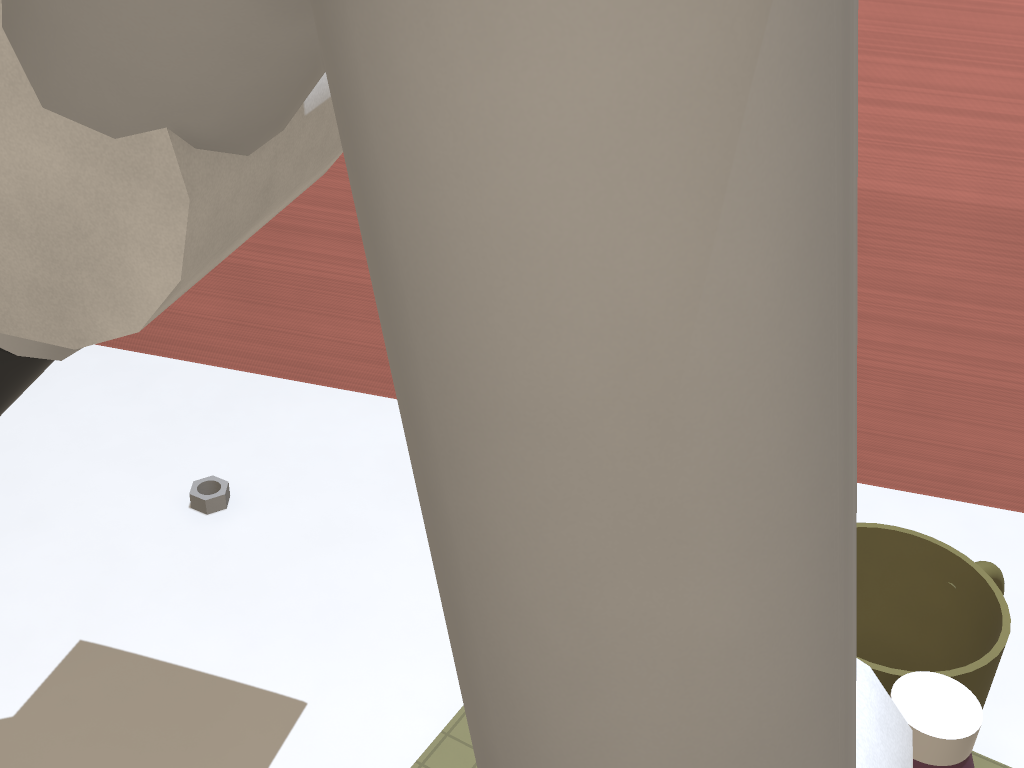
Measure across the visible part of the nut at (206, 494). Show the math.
True span ≈ 2.1 cm
Endpoints: (190, 497), (229, 492)
Apparent span = √((229 - 190)² + (497 - 492)²) = 39 px
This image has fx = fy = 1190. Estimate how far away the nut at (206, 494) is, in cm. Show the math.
Distance from the camera = focal length × true span / apparent span = 1190 × 2.1 / 39 = 64.1 cm
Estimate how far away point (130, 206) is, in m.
0.290
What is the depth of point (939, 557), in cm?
49.8
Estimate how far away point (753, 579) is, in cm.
18.9
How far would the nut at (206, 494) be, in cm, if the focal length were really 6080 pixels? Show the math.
Distance from the camera = focal length × true span / apparent span = 6080 × 2.1 / 39 = 327.4 cm
